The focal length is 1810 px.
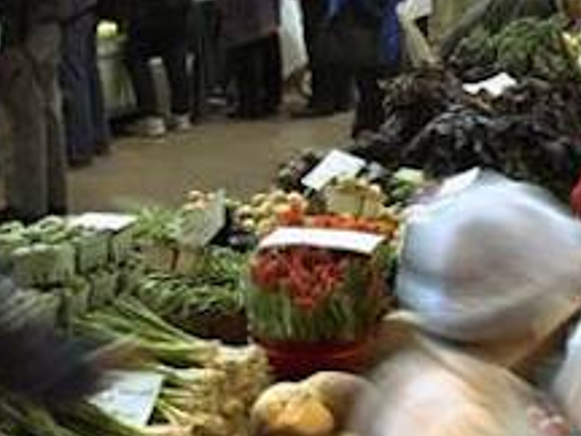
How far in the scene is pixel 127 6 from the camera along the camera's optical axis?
10.6m

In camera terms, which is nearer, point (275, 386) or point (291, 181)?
point (275, 386)

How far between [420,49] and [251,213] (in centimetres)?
566

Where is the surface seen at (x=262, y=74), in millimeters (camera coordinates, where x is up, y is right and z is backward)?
(922, -178, -11699)

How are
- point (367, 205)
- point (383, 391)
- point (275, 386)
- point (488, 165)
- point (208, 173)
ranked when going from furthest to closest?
point (208, 173) → point (488, 165) → point (367, 205) → point (275, 386) → point (383, 391)

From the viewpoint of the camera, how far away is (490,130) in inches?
250

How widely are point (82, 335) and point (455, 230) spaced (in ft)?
6.63

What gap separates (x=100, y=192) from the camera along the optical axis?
976cm

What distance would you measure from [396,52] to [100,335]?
22.2ft

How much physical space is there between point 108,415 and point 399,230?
1389 mm

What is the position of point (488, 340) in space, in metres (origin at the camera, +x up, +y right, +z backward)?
(-0.16, 0.25, -2.30)

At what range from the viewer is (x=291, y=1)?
39.6 feet

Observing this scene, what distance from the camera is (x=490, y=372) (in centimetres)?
229

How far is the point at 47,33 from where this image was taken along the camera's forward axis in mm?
8885

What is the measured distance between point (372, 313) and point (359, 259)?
14 centimetres

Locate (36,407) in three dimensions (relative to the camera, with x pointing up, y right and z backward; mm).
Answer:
(-406, -540, -3977)

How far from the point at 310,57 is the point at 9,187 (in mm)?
2919

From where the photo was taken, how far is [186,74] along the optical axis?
37.4ft

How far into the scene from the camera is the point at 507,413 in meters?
2.27

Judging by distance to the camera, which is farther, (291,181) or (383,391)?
(291,181)

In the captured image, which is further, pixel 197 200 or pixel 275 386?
pixel 197 200

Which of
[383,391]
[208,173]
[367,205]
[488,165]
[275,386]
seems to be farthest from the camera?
[208,173]

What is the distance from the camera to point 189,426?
398 cm
